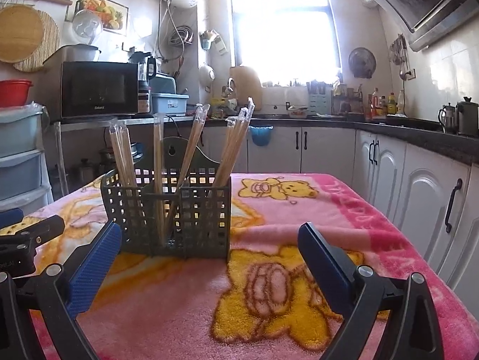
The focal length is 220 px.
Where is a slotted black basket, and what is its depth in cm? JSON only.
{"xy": [200, 229], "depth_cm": 27.4}
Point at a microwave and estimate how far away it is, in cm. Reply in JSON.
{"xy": [76, 89], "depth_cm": 78.8}
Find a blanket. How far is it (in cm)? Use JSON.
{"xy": [251, 322], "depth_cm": 16.8}
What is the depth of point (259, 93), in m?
2.047
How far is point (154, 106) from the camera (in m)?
1.395
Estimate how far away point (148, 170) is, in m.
0.337
